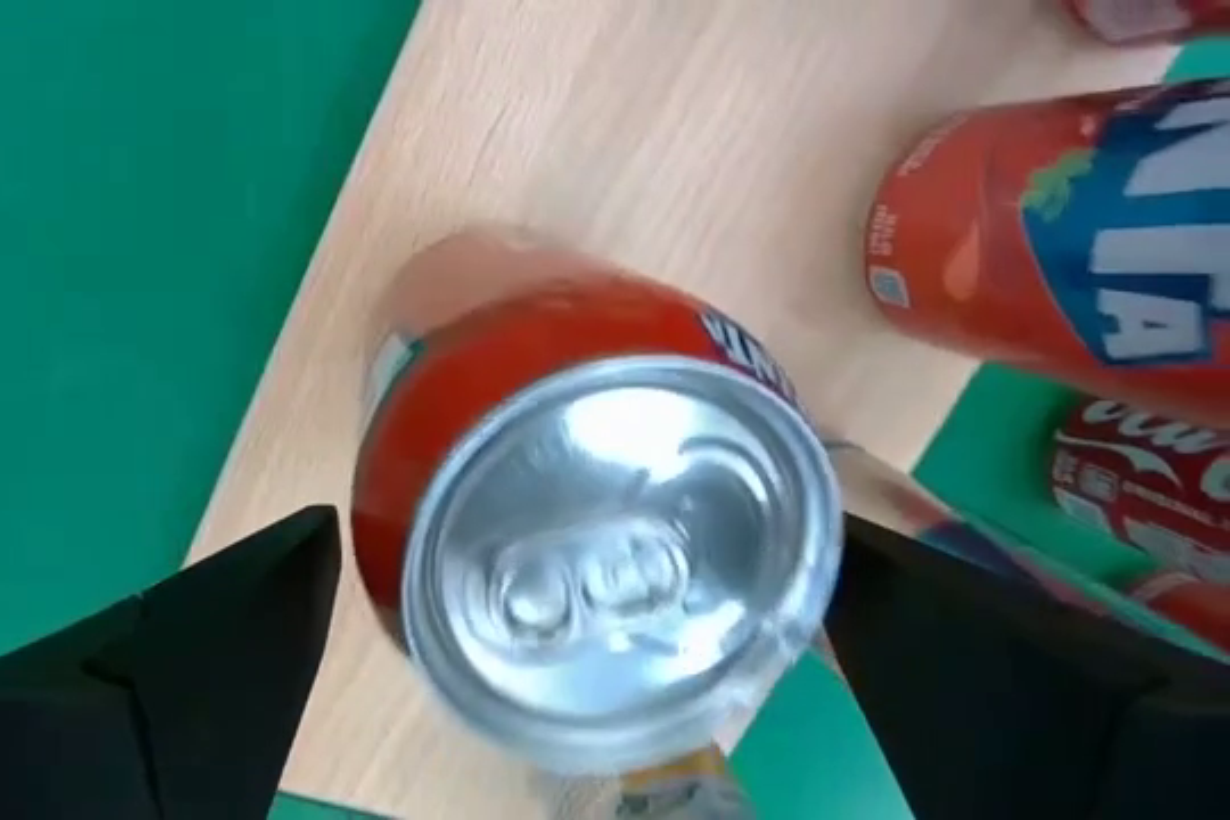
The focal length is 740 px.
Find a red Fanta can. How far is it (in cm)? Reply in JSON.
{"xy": [1051, 231], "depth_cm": 14.5}
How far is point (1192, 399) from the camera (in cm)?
12.9
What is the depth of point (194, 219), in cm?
21.7
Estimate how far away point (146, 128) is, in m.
0.21
